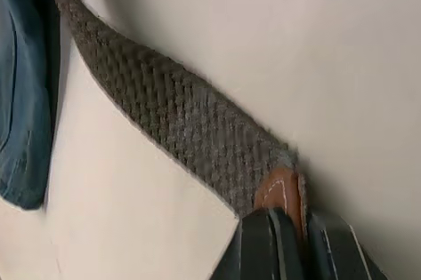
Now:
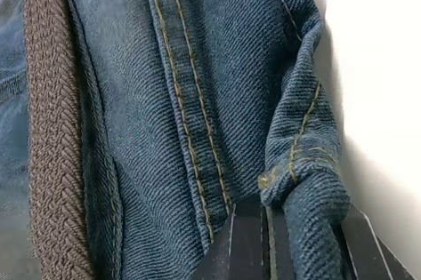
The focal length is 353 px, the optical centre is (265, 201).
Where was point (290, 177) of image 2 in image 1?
moved
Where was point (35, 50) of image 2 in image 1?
out of view
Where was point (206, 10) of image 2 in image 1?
out of view
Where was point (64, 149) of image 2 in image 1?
out of view
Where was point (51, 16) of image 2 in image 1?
out of view
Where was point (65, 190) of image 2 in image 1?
out of view
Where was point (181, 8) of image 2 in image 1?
out of view
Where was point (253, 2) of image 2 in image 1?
out of view
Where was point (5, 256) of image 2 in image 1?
out of view
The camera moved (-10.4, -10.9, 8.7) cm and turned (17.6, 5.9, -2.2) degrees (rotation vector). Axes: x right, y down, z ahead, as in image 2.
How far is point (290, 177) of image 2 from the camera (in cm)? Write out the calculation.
In image 1: it moved, so can't triangulate
Depth: about 7.3 cm
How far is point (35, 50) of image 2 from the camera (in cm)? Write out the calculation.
In image 1: out of view, so can't triangulate
Depth: about 12.3 cm
